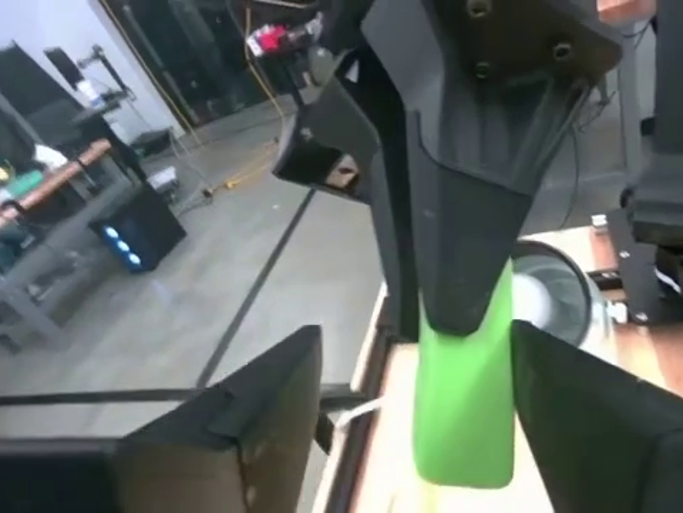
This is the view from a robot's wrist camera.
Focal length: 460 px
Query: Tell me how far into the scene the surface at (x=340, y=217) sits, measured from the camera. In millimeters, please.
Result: 2939 millimeters
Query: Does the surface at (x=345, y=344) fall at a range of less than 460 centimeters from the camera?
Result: Yes
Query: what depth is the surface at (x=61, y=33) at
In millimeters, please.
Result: 4434 millimeters
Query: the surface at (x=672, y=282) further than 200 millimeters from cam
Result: Yes
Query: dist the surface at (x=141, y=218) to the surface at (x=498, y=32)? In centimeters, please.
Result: 355.7 centimeters
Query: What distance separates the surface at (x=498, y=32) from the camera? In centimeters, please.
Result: 10.0 centimeters
